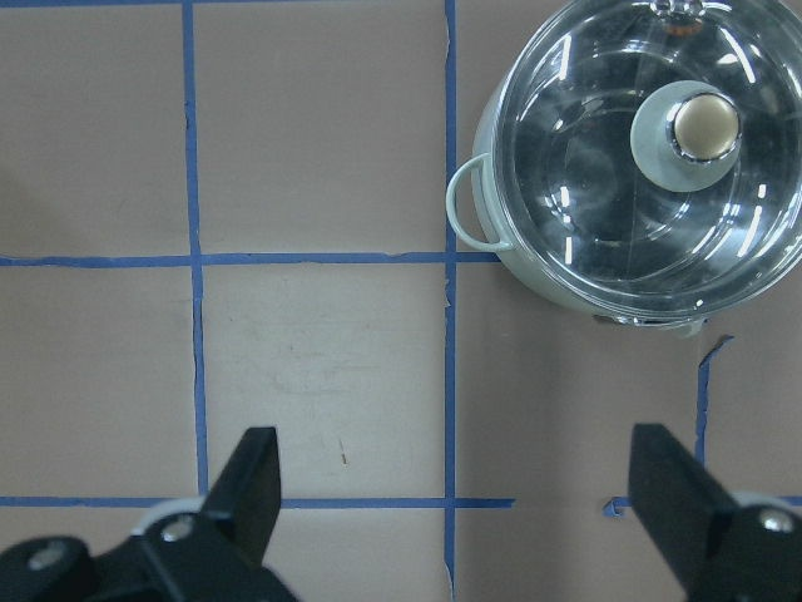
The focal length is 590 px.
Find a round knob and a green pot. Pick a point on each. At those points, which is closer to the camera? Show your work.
Round knob: pixel (702, 126), depth: about 34.3 cm
Green pot: pixel (504, 245), depth: about 42.3 cm
Compare the depths: 34.3 < 42.3
Closer to the camera: round knob
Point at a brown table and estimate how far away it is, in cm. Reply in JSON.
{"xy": [315, 126], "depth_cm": 54.0}
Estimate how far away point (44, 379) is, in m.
0.56
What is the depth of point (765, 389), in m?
0.56
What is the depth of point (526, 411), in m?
0.56
